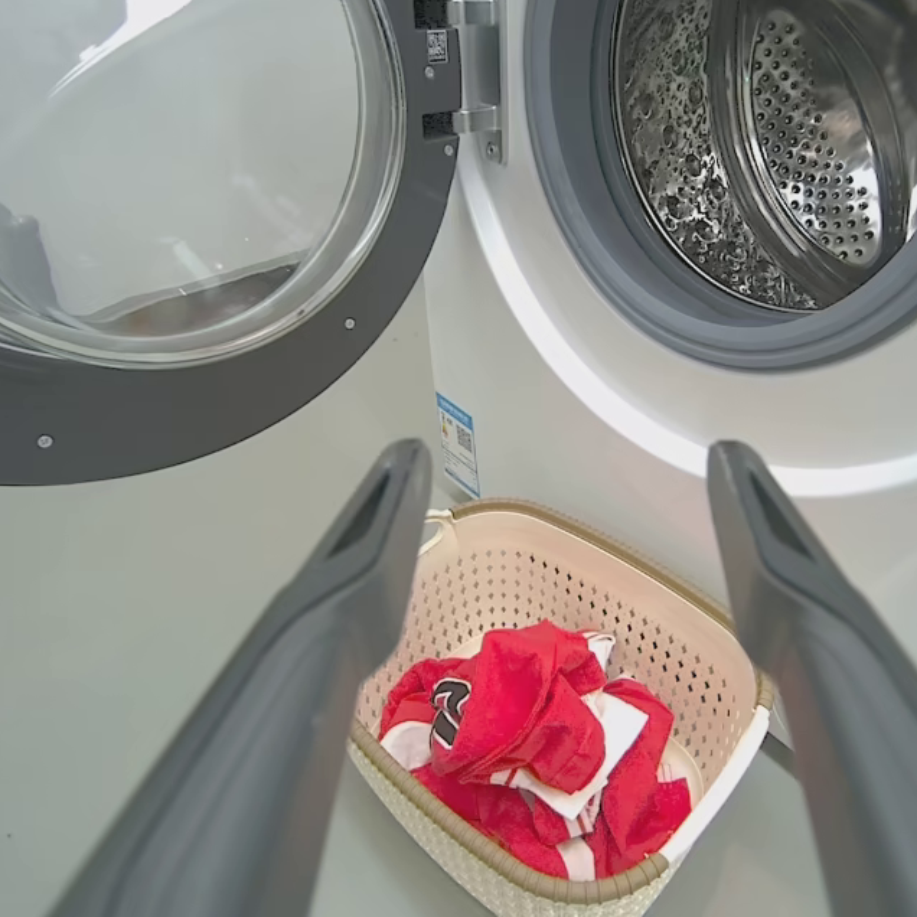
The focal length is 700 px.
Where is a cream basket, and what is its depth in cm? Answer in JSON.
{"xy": [518, 568], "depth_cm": 57.6}
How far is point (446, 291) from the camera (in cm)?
60.4
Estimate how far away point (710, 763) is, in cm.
48.7
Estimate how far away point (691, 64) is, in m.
0.428
